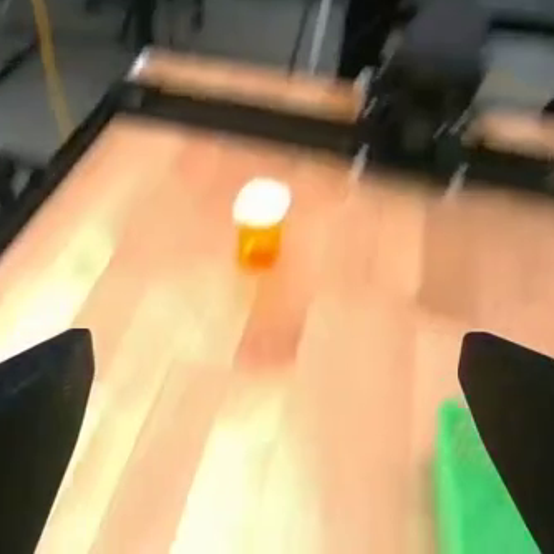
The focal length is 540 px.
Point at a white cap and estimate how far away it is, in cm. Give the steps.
Location: (262, 199)
Endpoints: (236, 197), (287, 208)
Apparent span = sqrt((287 - 236)^2 + (208 - 197)^2) = 52 px
Real span: about 4.6 cm
Distance from the camera = focal length * real span / apparent span = 540 * 4.6 / 52 = 47.8 cm
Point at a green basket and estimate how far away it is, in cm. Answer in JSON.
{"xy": [480, 521], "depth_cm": 35.2}
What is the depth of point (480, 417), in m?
0.095
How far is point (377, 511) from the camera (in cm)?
35.5
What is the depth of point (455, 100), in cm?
54.1
